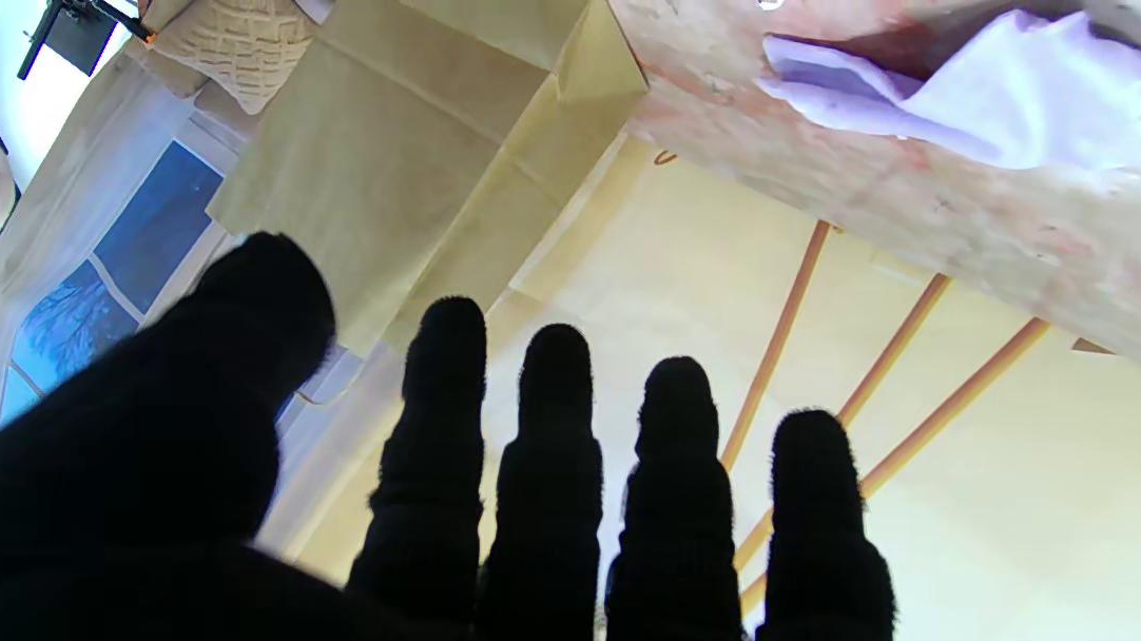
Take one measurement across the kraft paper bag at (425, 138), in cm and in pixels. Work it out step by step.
True span ~ 22.6 cm
Edge pixels: (306, 54), (550, 226)
Span in pixels = sqrt((550 - 306)**2 + (226 - 54)**2) = 299 px
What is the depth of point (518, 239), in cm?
42.6
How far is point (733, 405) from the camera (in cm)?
49.7
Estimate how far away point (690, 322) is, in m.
0.534
